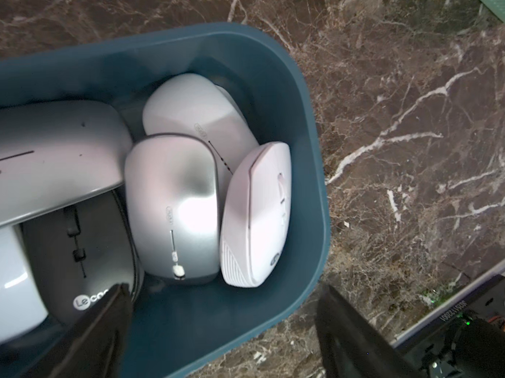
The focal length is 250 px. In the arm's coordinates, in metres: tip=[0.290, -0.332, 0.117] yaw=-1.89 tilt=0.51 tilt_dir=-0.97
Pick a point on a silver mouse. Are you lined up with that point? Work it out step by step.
Silver mouse: at (175, 206)
Where the gripper would land: (192, 240)
Offset right in the picture ≈ -0.010 m
Offset up in the picture ≈ 0.021 m
Picture right, in the arm's axes = (cos(yaw), sin(yaw)) = (cos(-1.89), sin(-1.89)) = (-0.314, -0.949)
Picture up, in the arm's axes = (-sin(yaw), cos(yaw)) = (0.949, -0.314)
Move = offset right * picture right + offset up * picture up = -0.010 * (-0.314, -0.949) + 0.021 * (0.949, -0.314) = (0.023, 0.003) m
Target = tip + move = (0.290, -0.332) + (0.023, 0.003) = (0.313, -0.329) m
Length of the move = sqrt(0.023^2 + 0.003^2) = 0.023 m
Lined up (within 0.02 m)? 0.023 >= 0.02, so no
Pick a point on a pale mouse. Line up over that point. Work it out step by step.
Pale mouse: at (258, 213)
Where the gripper would land: (192, 240)
Offset right in the picture ≈ 0.034 m
Offset up in the picture ≈ 0.019 m
Picture right, in the arm's axes = (cos(yaw), sin(yaw)) = (cos(-1.89), sin(-1.89)) = (-0.314, -0.949)
Picture up, in the arm's axes = (-sin(yaw), cos(yaw)) = (0.949, -0.314)
Move = offset right * picture right + offset up * picture up = 0.034 * (-0.314, -0.949) + 0.019 * (0.949, -0.314) = (0.007, -0.038) m
Target = tip + move = (0.290, -0.332) + (0.007, -0.038) = (0.297, -0.370) m
Length of the move = sqrt(0.007^2 + (-0.038)^2) = 0.039 m
Already lined up (within 0.02 m)? 0.039 >= 0.02, so no
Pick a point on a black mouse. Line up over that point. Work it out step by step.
Black mouse: at (84, 255)
Where the gripper would land: (192, 240)
Offset right in the picture ≈ -0.062 m
Offset up in the picture ≈ -0.007 m
Picture right, in the arm's axes = (cos(yaw), sin(yaw)) = (cos(-1.89), sin(-1.89)) = (-0.314, -0.949)
Picture up, in the arm's axes = (-sin(yaw), cos(yaw)) = (0.949, -0.314)
Move = offset right * picture right + offset up * picture up = -0.062 * (-0.314, -0.949) + (-0.007) * (0.949, -0.314) = (0.013, 0.061) m
Target = tip + move = (0.290, -0.332) + (0.013, 0.061) = (0.303, -0.271) m
Length of the move = sqrt(0.013^2 + 0.061^2) = 0.062 m
Already lined up (within 0.02 m)? 0.062 >= 0.02, so no
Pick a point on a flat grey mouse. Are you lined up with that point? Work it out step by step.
Flat grey mouse: at (4, 172)
Where the gripper would land: (192, 240)
Offset right in the picture ≈ -0.095 m
Offset up in the picture ≈ 0.042 m
Picture right, in the arm's axes = (cos(yaw), sin(yaw)) = (cos(-1.89), sin(-1.89)) = (-0.314, -0.949)
Picture up, in the arm's axes = (-sin(yaw), cos(yaw)) = (0.949, -0.314)
Move = offset right * picture right + offset up * picture up = -0.095 * (-0.314, -0.949) + 0.042 * (0.949, -0.314) = (0.070, 0.077) m
Target = tip + move = (0.290, -0.332) + (0.070, 0.077) = (0.360, -0.255) m
Length of the move = sqrt(0.070^2 + 0.077^2) = 0.104 m
Lined up (within 0.02 m)? 0.104 >= 0.02, so no
